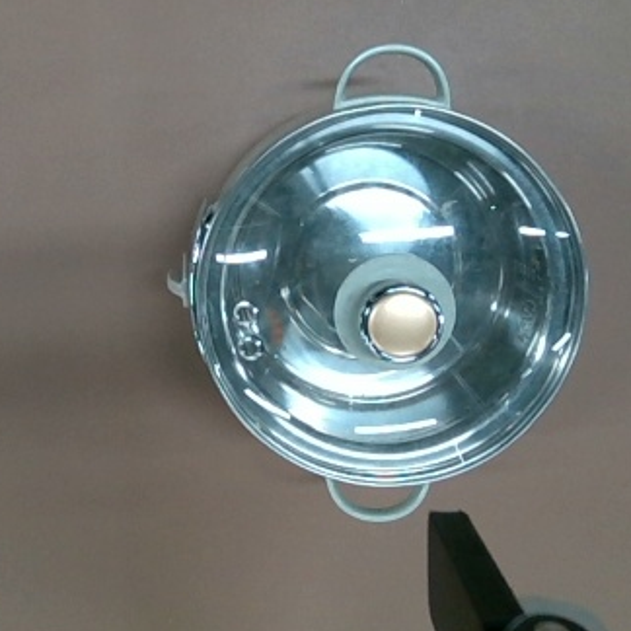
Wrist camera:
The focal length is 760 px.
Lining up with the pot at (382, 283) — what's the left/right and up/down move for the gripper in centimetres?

Right by 8.4 cm, up by 1.3 cm

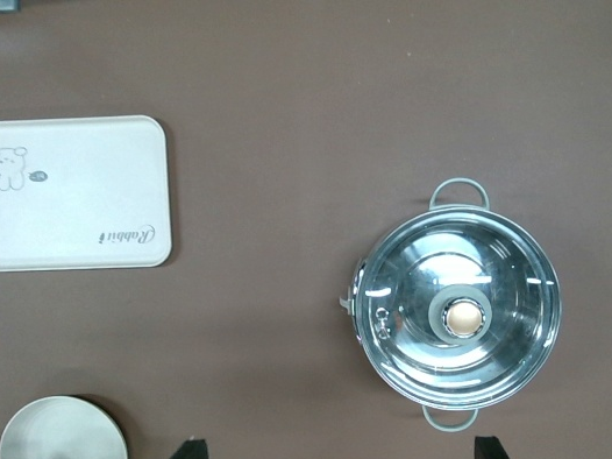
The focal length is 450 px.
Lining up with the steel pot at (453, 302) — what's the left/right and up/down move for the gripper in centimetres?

Right by 10.0 cm, up by 0.1 cm

